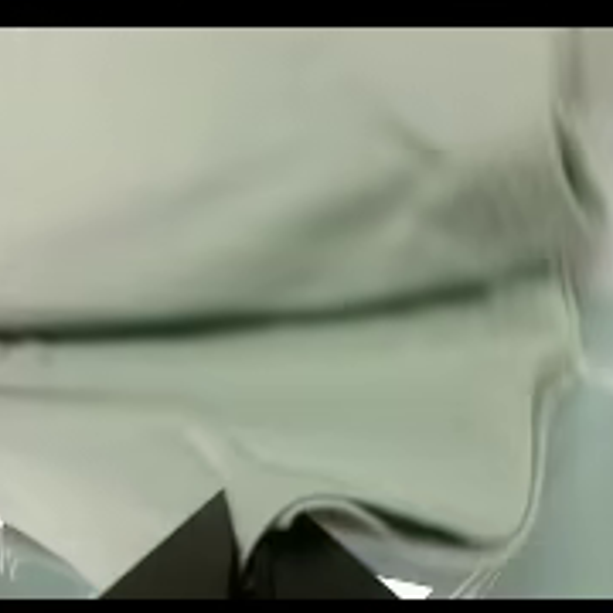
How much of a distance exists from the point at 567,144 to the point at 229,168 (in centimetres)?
11.4

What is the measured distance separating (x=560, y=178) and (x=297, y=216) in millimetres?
85

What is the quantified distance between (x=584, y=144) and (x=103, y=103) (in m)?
0.178

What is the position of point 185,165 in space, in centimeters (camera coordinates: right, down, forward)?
(-4.4, -5.2, 28.7)

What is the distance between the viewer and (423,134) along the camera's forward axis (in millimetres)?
237

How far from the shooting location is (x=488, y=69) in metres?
0.220

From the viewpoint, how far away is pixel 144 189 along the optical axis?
0.299 metres

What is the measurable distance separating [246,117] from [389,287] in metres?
0.076

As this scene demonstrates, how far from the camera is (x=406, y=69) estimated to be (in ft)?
0.765

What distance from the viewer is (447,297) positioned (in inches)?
9.88

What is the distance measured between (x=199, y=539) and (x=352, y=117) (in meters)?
0.146

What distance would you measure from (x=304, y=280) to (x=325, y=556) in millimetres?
141

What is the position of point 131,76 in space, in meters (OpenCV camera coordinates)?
(-0.065, -0.085, 0.291)

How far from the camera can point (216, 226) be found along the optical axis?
0.940 ft

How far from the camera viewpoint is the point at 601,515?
0.232 metres

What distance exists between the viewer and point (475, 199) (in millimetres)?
235

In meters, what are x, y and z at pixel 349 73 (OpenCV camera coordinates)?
(0.013, -0.071, 0.244)

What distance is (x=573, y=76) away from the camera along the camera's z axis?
20.7cm
